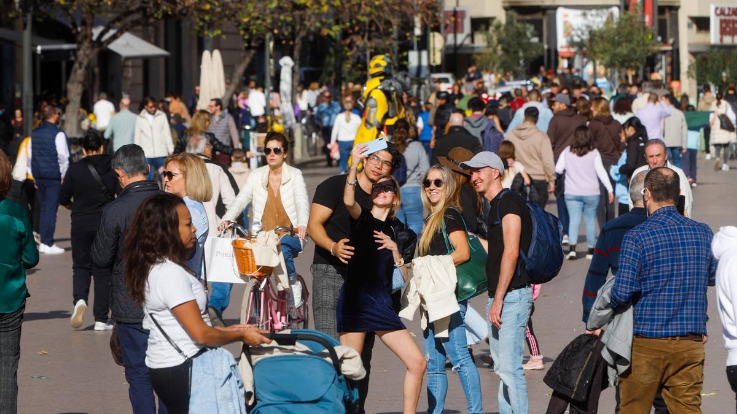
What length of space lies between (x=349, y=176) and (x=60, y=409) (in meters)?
2.66

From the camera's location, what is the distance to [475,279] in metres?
14.2

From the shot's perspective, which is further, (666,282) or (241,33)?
(241,33)

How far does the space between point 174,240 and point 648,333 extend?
260cm

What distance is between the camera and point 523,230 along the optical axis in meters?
13.2

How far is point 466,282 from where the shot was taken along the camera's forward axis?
14.2 meters

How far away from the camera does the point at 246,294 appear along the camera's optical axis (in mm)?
17902

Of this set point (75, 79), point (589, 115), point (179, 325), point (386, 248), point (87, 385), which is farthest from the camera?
point (75, 79)

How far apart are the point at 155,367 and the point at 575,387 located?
2803 millimetres

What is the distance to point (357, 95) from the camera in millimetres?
58906

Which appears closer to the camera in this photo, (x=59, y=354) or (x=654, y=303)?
(x=654, y=303)

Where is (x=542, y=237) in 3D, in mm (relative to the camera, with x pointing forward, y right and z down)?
(13311, 958, 166)

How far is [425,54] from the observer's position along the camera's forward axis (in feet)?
197

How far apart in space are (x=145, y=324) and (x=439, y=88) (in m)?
52.1

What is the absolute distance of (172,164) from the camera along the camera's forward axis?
606 inches

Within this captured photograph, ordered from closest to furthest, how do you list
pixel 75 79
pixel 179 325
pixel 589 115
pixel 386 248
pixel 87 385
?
pixel 179 325 → pixel 386 248 → pixel 87 385 → pixel 589 115 → pixel 75 79

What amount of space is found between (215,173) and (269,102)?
99.1ft

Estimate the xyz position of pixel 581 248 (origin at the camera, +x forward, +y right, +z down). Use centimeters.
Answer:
(3101, 274, 53)

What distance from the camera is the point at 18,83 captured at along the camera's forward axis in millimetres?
60444

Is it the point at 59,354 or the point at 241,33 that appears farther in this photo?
the point at 241,33

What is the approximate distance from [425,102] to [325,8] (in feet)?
10.3

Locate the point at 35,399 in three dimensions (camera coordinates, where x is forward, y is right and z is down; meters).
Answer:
(15.83, -2.19, 1.27)

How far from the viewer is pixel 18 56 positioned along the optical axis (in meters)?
62.1
